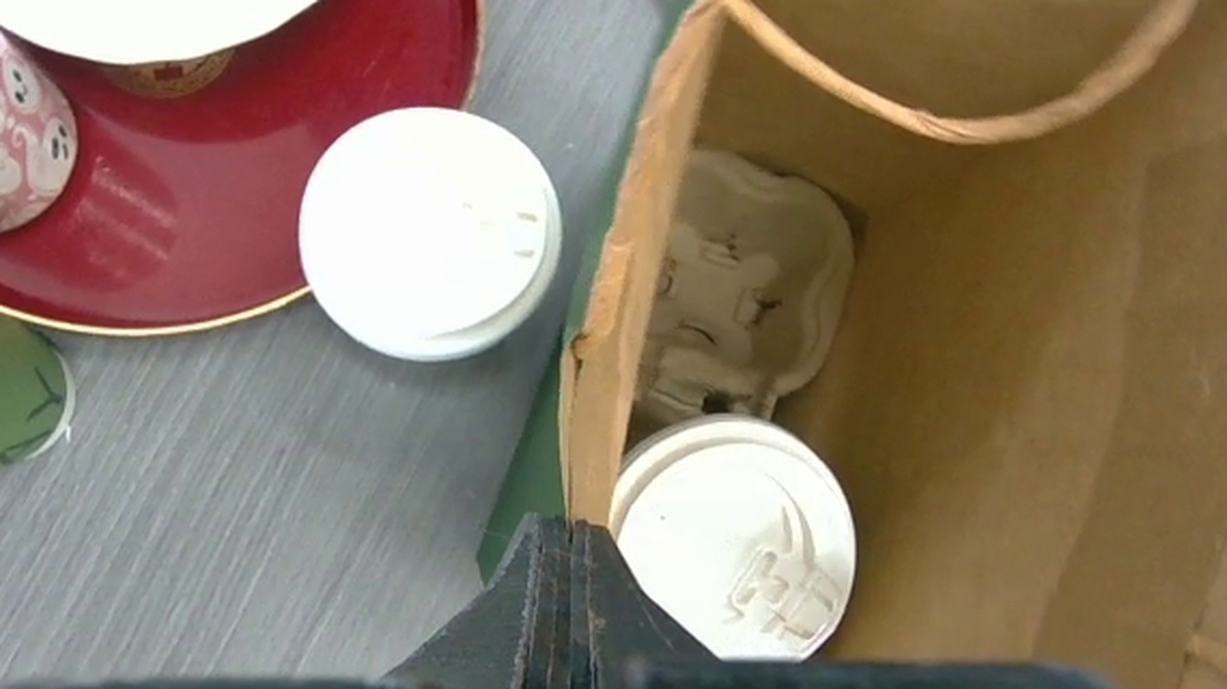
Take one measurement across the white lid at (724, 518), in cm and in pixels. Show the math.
Real span ~ 8.3 cm
Edges: (642, 446), (839, 620)
Span in pixels = sqrt((839 - 642)**2 + (620 - 446)**2) = 263 px
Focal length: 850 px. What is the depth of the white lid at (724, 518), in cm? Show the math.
Depth = focal length * real span / span in pixels = 850 * 8.3 / 263 = 26.8 cm
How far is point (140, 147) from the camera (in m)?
0.39
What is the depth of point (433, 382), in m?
0.40
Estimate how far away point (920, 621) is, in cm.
26.0
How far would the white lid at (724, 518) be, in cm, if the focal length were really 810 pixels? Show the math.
Depth = focal length * real span / span in pixels = 810 * 8.3 / 263 = 25.6 cm
